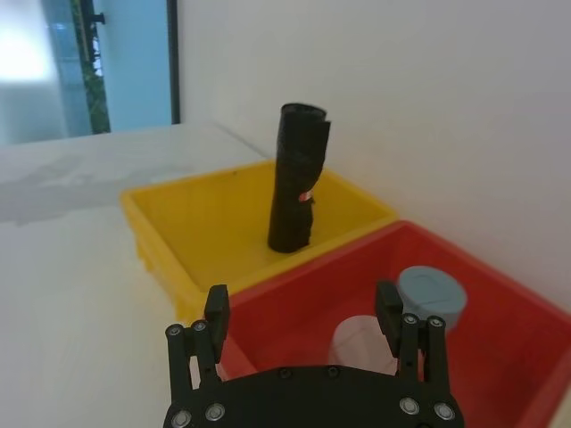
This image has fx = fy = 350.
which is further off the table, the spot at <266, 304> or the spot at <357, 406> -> It's the spot at <357, 406>.
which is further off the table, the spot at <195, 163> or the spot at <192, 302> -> The spot at <192, 302> is higher.
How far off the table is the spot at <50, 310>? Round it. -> Its height is 0 in.
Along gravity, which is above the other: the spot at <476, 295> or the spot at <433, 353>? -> It's the spot at <433, 353>.
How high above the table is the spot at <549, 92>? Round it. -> It's 8 in up.
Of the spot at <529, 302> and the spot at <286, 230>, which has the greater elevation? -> The spot at <529, 302> is higher.
